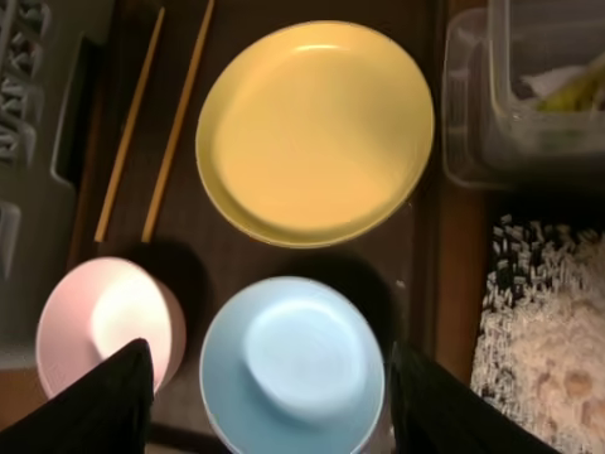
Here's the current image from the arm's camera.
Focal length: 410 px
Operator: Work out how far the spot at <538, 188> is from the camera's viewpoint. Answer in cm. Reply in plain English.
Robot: It's 29.4 cm away.
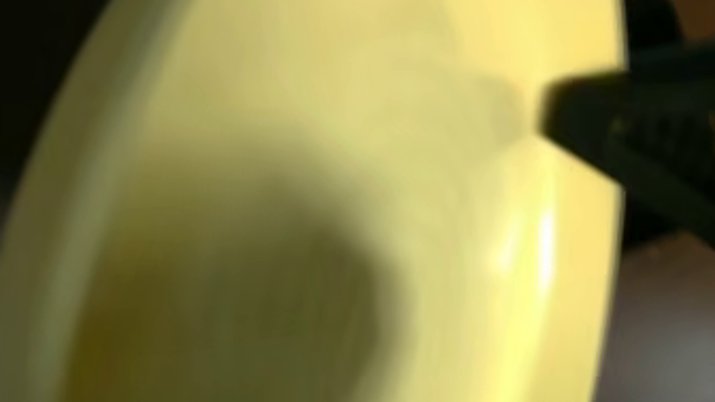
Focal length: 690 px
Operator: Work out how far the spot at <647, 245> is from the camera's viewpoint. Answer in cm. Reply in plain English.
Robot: It's 55.6 cm away.
